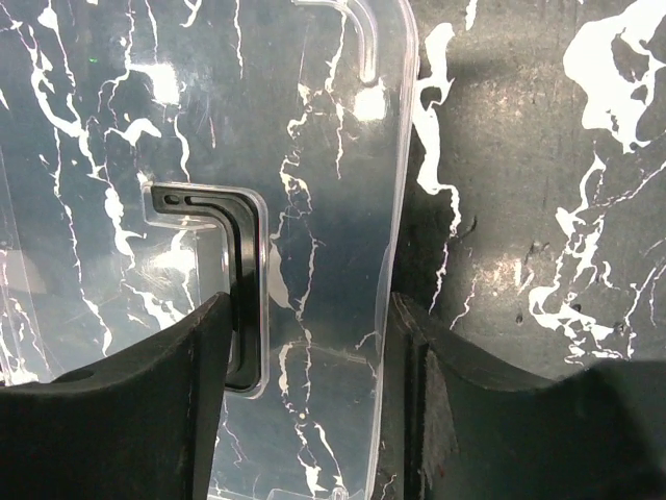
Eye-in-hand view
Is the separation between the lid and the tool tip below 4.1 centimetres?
no

